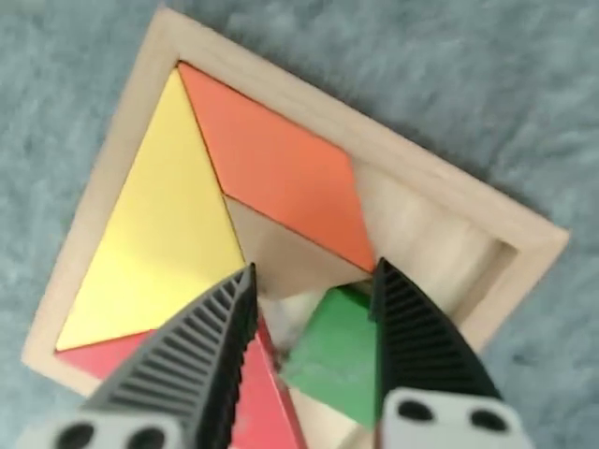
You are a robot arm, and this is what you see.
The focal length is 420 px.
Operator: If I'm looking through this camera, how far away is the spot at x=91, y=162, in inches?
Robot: That's 4.5 in.
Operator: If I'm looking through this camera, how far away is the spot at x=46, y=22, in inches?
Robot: That's 4.1 in.
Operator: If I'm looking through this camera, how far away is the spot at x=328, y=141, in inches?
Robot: That's 4.2 in.
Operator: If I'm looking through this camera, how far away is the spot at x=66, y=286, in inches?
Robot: That's 5.0 in.
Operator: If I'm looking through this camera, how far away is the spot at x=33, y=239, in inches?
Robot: That's 4.9 in.
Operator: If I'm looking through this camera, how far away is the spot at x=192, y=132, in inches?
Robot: That's 4.3 in.
